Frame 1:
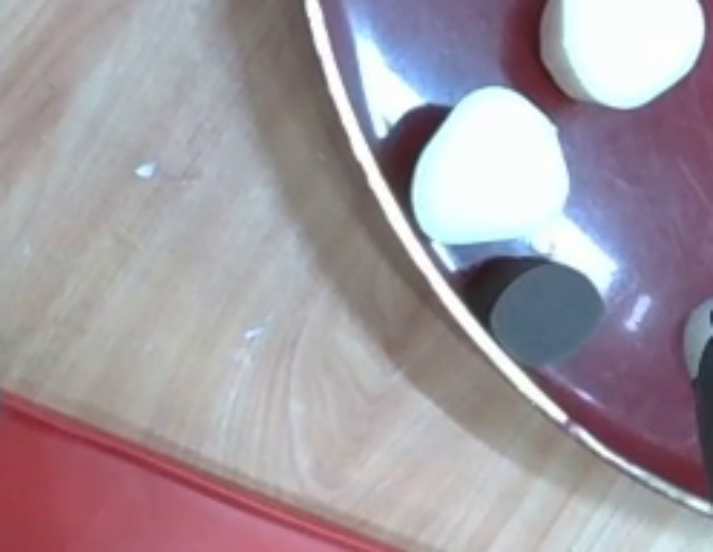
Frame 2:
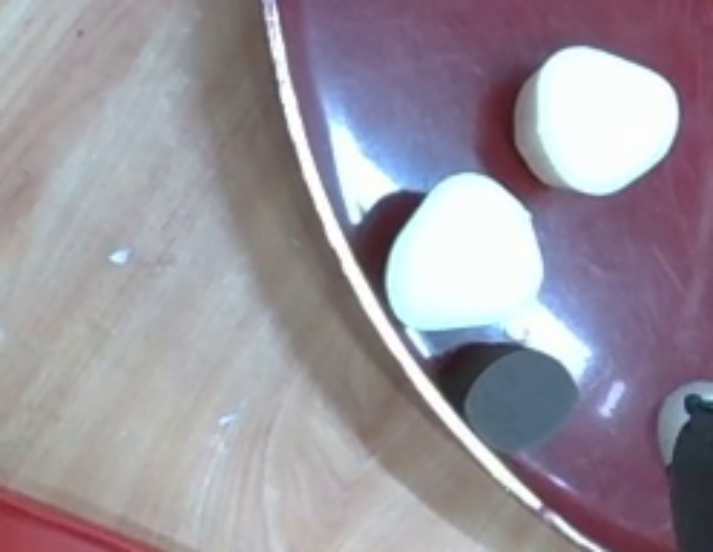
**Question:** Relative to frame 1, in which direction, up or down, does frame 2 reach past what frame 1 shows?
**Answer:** Up.

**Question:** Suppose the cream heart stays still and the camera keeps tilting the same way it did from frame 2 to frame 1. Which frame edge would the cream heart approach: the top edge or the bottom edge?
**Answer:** The top edge.

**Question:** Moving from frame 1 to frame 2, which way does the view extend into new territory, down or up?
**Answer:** Up.

